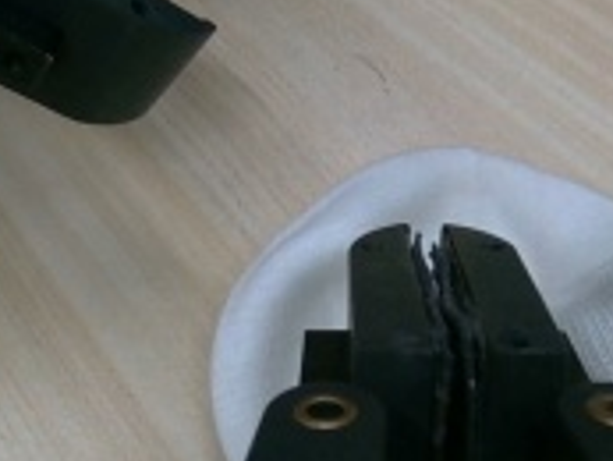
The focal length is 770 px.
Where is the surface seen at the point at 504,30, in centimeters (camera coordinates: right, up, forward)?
(4.1, 4.1, 15.6)

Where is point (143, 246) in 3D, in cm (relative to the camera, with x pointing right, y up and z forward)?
(-2.9, -0.3, 13.9)

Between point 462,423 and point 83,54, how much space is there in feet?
0.232

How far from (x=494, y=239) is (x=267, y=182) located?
0.060 meters

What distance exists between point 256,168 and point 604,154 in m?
0.065

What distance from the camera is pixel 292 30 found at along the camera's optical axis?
0.526 feet

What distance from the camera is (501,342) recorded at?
0.235ft

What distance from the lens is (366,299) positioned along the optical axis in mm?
81

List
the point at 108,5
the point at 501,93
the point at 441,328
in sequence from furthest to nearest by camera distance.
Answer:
the point at 501,93, the point at 108,5, the point at 441,328

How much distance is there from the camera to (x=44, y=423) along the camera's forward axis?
125 mm

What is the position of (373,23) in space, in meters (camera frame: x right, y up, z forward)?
(0.014, 0.043, 0.160)

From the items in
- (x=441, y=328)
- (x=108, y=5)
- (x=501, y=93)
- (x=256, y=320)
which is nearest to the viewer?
(x=441, y=328)

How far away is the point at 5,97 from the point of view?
157 millimetres

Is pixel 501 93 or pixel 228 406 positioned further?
pixel 501 93

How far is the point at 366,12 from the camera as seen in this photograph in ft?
0.529

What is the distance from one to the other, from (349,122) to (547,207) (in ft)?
0.145

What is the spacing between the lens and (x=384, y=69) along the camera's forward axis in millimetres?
154

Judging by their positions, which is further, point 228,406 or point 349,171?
point 349,171

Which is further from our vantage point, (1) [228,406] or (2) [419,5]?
(2) [419,5]

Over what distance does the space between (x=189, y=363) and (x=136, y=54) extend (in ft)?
0.165

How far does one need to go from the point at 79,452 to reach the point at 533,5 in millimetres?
122

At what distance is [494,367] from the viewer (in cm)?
7.0

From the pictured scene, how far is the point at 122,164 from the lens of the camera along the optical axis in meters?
0.147
